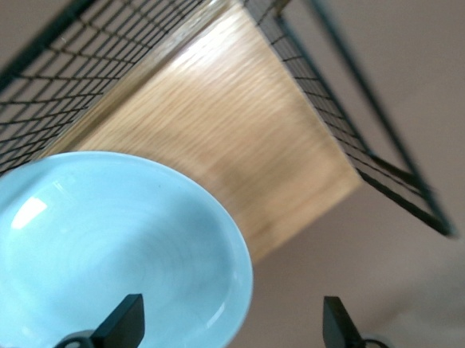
My fingers need to get to the pale blue plate near (100,227). Left or right, up or down, forward or back, by how much each in inches?
3.6 to the left / 1.3 up / 1.6 forward

